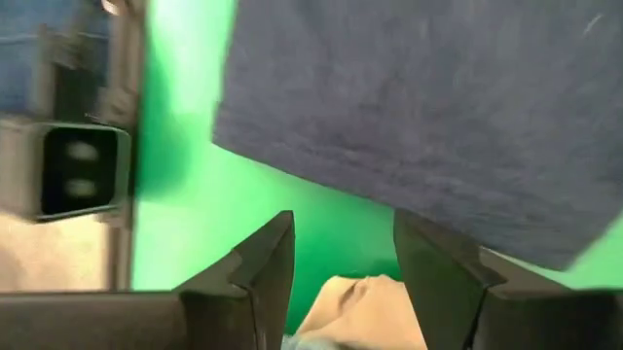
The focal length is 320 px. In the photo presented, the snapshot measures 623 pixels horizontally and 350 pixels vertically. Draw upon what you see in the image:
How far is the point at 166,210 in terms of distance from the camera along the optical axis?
6.93 inches

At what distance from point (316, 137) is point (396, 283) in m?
0.071

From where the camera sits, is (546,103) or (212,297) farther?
(546,103)

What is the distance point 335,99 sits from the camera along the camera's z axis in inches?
5.27

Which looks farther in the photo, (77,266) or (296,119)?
(77,266)

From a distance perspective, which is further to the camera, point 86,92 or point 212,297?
point 86,92

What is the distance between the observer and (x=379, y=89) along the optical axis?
0.128 meters

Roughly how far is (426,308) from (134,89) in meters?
0.177

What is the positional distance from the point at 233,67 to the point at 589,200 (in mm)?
154

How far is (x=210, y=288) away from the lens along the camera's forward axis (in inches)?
2.27

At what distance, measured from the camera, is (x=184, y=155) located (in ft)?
0.554

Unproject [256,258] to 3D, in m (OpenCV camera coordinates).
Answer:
(-0.012, 0.018, 0.070)

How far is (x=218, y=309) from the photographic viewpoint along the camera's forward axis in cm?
4.6

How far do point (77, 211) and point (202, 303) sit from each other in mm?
145

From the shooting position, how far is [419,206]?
0.432 ft

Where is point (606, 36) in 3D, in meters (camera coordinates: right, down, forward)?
(0.102, -0.048, 0.109)

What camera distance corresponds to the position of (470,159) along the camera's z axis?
4.85 inches
